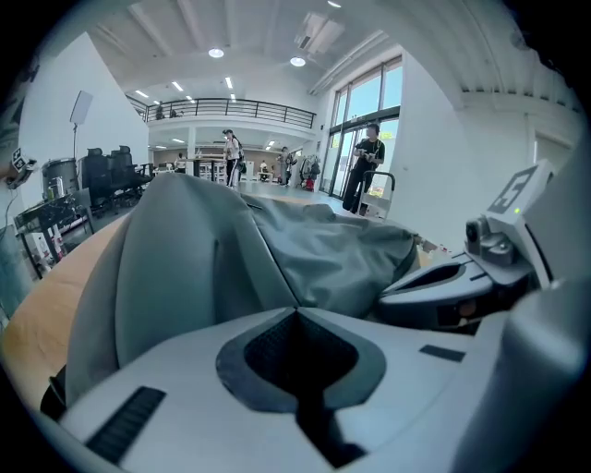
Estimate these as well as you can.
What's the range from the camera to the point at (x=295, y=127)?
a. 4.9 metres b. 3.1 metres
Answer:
a. 4.9 metres
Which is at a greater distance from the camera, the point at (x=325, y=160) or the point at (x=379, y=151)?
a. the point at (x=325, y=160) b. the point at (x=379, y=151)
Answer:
a. the point at (x=325, y=160)
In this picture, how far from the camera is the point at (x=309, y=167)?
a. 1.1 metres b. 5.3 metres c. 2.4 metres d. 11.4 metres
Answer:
b. 5.3 metres
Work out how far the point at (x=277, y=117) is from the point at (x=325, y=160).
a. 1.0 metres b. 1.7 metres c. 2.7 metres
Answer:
c. 2.7 metres
